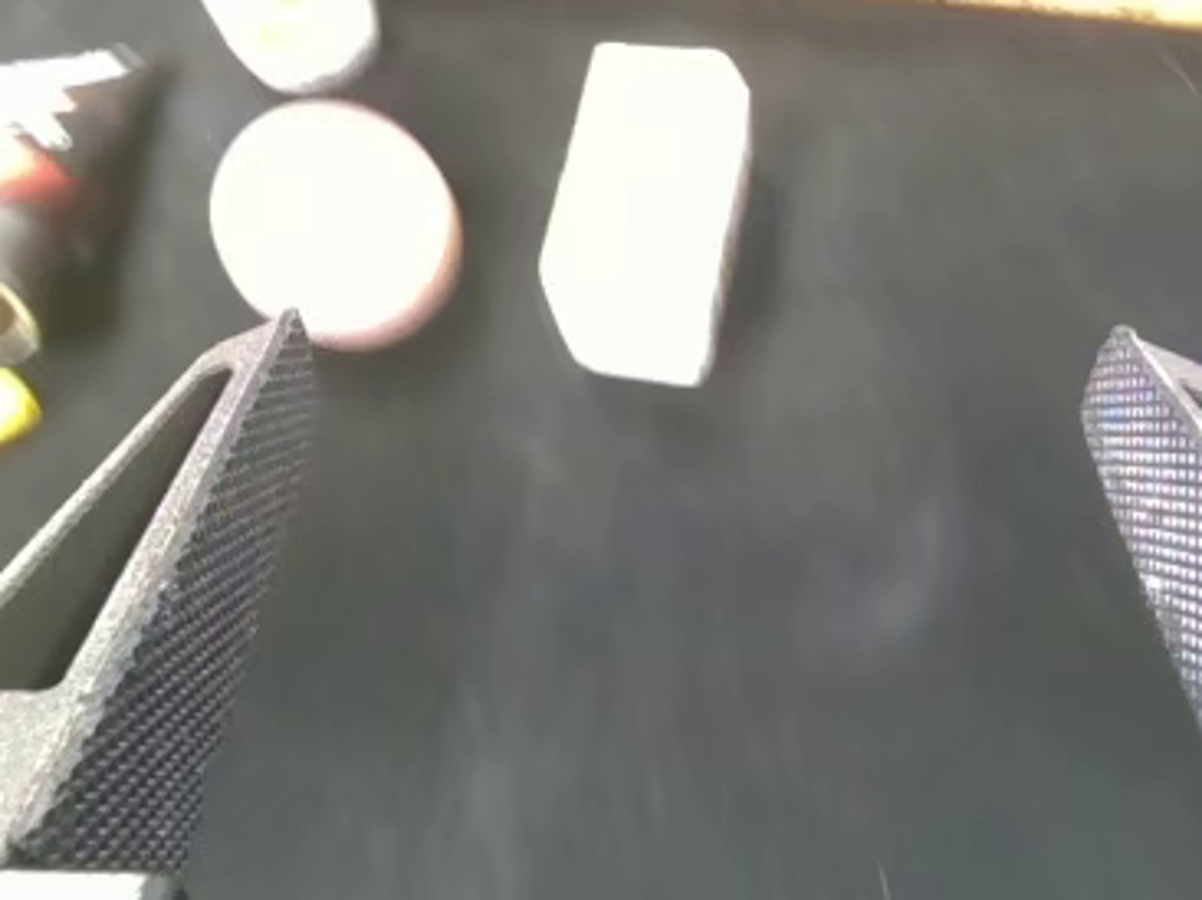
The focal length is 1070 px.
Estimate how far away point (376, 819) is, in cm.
26.6
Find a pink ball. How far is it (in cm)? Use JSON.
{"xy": [333, 218], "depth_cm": 29.5}
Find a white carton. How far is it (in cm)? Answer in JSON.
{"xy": [651, 208], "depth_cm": 28.5}
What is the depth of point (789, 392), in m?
0.30
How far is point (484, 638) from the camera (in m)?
0.28
